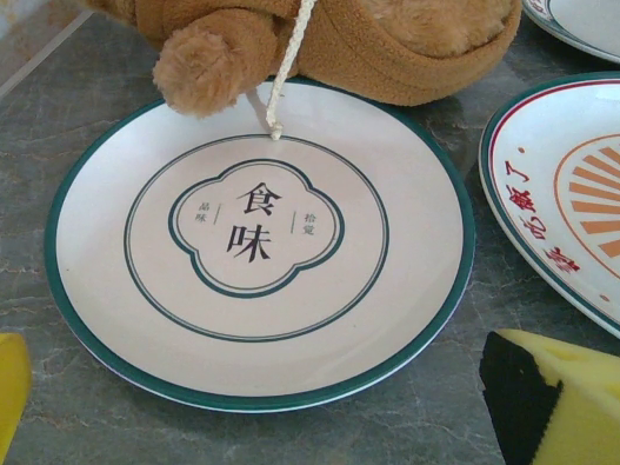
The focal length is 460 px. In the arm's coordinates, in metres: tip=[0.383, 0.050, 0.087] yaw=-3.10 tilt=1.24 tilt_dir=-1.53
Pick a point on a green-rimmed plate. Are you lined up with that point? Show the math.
Green-rimmed plate: pixel (240, 271)
Where the gripper would land if lowered vertically: (260, 462)
Offset right in the image ≈ -0.006 m
Offset up in the image ≈ 0.069 m
Image right, in the arm's axes = (cos(yaw), sin(yaw)) = (cos(-3.10), sin(-3.10)) = (-0.999, -0.042)
Image up, in the arm's axes = (-sin(yaw), cos(yaw)) = (0.042, -0.999)
Move = offset right × image right + offset up × image up = -0.006 × (-0.999, -0.042) + 0.069 × (0.042, -0.999) = (0.009, -0.069) m
Goal = tip + move = (0.383, 0.050) + (0.009, -0.069) = (0.392, -0.019) m
Length of the move = √(0.009² + (-0.069)²) = 0.070 m
Lined up (within 0.02 m)? 0.070 ≥ 0.02, so no
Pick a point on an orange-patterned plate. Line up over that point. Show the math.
Orange-patterned plate: pixel (553, 151)
Where the gripper would land if lowered vertically: (260, 462)
Offset right in the image ≈ 0.148 m
Offset up in the image ≈ 0.130 m
Image right, in the arm's axes = (cos(yaw), sin(yaw)) = (cos(-3.10), sin(-3.10)) = (-0.999, -0.042)
Image up, in the arm's axes = (-sin(yaw), cos(yaw)) = (0.042, -0.999)
Move = offset right × image right + offset up × image up = 0.148 × (-0.999, -0.042) + 0.130 × (0.042, -0.999) = (-0.142, -0.136) m
Goal = tip + move = (0.383, 0.050) + (-0.142, -0.136) = (0.241, -0.086) m
Length of the move = √((-0.142)² + (-0.136)²) = 0.197 m
Lined up to begin with (within 0.02 m)? 0.197 ≥ 0.02, so no
